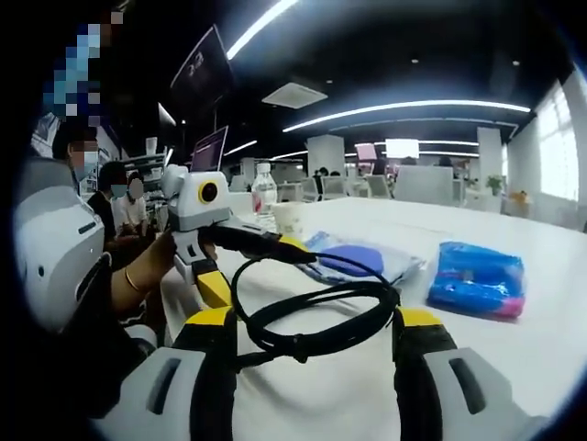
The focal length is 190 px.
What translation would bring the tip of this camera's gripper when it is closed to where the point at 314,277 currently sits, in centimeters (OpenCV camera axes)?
(-0.6, 2.1, 14.0)

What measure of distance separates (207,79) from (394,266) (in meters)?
0.977

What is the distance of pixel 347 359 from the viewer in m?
0.128

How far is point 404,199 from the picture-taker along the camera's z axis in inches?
54.24

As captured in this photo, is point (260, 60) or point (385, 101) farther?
point (385, 101)

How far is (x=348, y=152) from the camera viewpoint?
4.947m

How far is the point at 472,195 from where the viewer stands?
2076mm

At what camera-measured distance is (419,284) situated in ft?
0.738

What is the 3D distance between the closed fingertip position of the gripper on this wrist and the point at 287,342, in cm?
4.5

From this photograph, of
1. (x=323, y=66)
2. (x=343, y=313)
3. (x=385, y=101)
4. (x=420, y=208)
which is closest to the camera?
(x=343, y=313)

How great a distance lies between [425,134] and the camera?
3.912 metres

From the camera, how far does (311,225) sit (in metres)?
0.561

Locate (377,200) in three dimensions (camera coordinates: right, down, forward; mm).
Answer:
(395, -136, 1093)

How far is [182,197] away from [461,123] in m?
5.679

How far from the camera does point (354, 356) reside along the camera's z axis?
0.426ft

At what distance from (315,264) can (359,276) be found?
7.6 centimetres

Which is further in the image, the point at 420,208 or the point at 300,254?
the point at 420,208

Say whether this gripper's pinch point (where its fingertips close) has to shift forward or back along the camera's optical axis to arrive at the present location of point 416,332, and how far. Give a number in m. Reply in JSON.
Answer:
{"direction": "back", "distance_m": 0.057}

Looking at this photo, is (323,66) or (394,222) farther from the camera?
(323,66)

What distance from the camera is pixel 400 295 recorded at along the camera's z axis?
208 millimetres

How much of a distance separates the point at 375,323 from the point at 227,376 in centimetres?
8.9

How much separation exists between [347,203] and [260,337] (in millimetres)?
917

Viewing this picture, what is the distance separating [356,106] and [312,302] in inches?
177.03

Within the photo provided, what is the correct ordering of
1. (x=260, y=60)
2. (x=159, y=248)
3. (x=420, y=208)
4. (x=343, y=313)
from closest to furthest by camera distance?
(x=343, y=313)
(x=159, y=248)
(x=420, y=208)
(x=260, y=60)

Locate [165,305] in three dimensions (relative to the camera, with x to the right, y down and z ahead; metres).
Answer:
(-0.187, 0.105, 0.183)

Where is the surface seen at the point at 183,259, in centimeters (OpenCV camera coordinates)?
(-11.7, 3.3, 15.0)

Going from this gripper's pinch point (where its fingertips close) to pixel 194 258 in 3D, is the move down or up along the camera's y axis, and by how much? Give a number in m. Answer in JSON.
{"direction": "up", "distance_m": 0.023}
